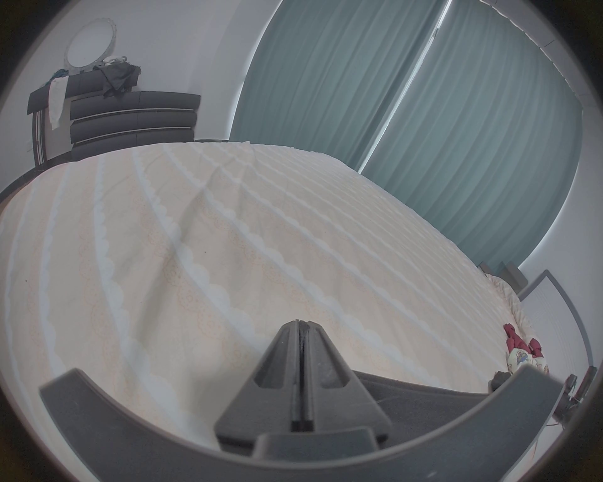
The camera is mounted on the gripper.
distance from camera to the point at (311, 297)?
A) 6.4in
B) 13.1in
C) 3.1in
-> A) 6.4in
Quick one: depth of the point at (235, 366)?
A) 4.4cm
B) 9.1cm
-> B) 9.1cm
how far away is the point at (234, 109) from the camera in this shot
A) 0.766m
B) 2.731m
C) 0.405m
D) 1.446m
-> D) 1.446m
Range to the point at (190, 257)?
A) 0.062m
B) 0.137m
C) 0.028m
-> B) 0.137m
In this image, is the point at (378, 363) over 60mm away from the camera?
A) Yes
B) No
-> A) Yes
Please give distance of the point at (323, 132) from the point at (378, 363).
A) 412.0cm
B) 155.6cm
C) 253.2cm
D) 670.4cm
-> B) 155.6cm
